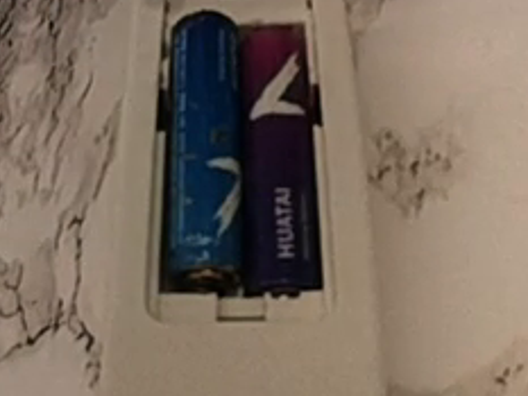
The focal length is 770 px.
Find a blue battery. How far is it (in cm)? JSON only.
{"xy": [205, 143], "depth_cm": 10.6}
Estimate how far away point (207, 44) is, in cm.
11.6
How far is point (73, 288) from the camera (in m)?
0.14
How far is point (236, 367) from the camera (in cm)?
8.9
